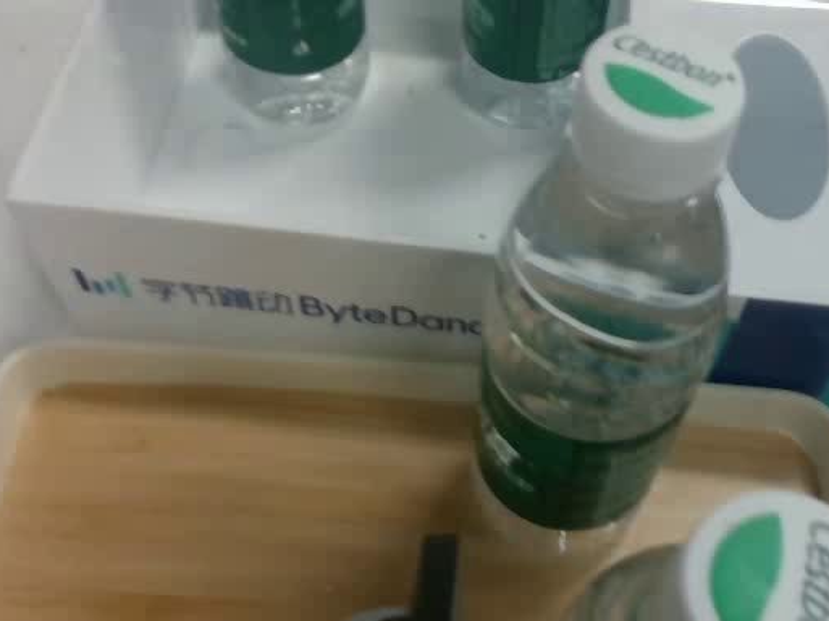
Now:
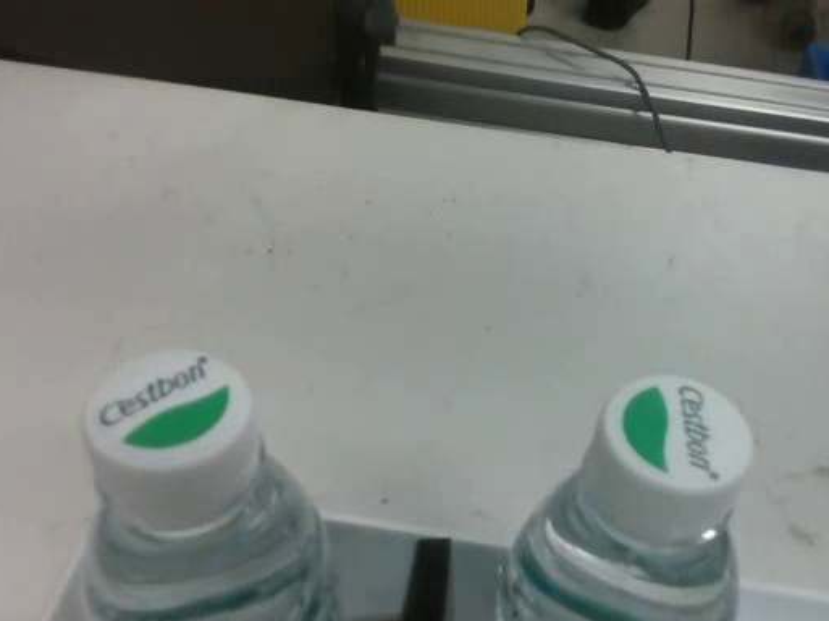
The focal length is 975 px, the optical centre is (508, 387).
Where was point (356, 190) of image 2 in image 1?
out of view
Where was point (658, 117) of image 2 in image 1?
out of view
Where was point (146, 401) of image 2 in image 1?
out of view
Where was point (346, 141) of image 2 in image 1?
out of view
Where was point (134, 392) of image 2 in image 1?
out of view
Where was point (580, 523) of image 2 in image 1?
moved
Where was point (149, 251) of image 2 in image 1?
out of view
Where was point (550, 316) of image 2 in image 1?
out of view
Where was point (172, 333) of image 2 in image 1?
out of view
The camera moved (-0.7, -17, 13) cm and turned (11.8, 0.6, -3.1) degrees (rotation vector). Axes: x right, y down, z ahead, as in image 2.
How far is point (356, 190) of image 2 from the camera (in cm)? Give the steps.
In image 1: out of view, so can't triangulate
Depth by eye ~ 52.7 cm
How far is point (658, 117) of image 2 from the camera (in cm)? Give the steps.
In image 1: out of view, so can't triangulate
Depth by eye ~ 77.9 cm
